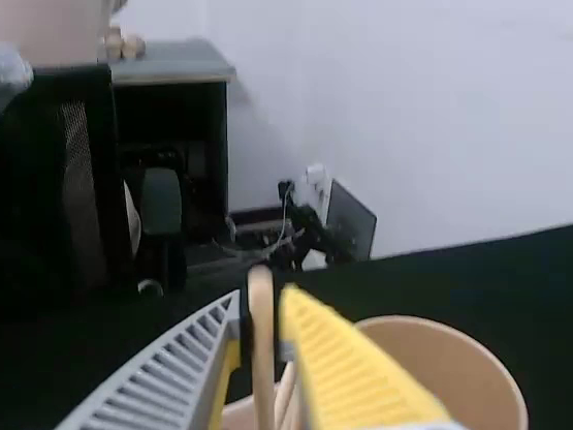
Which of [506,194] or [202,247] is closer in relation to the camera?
[506,194]

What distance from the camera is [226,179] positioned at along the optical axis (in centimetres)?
149.6

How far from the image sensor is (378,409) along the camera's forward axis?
0.282ft

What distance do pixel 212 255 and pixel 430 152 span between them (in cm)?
79.2

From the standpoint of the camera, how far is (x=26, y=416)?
367mm

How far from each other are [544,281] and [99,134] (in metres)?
0.515

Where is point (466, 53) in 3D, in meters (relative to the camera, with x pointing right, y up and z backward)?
(0.315, 0.284, -0.839)

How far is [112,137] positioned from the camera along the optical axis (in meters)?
0.499

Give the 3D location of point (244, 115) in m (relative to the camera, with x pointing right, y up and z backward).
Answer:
(-0.133, 0.312, -1.468)

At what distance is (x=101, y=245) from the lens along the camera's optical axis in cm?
59.4

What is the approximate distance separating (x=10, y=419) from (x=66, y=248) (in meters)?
0.236

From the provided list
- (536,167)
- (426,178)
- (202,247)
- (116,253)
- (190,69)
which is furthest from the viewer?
(202,247)

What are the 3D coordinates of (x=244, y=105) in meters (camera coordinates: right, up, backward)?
(-0.132, 0.338, -1.457)

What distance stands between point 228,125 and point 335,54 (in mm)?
421

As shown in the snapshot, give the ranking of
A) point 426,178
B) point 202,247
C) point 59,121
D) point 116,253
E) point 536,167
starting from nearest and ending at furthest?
point 59,121
point 116,253
point 536,167
point 426,178
point 202,247

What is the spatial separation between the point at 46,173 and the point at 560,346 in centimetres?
54.1

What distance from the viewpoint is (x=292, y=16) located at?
1350 millimetres

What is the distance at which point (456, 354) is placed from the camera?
0.202 m

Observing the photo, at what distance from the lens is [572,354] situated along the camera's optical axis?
17.65 inches

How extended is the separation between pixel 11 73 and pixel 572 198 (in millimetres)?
726

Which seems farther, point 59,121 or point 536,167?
point 536,167

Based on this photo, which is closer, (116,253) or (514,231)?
(116,253)

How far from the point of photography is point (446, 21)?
34.18 inches
